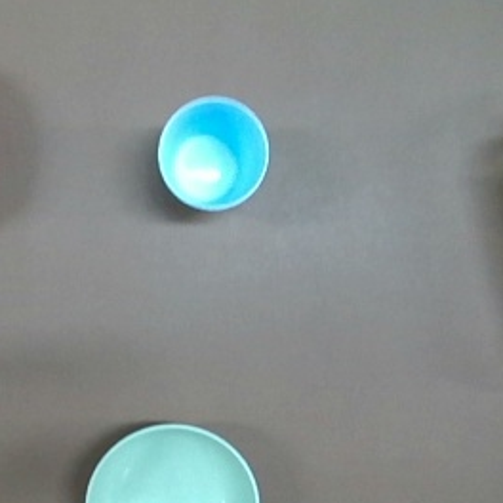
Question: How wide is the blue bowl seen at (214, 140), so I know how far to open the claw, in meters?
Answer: 0.081 m.

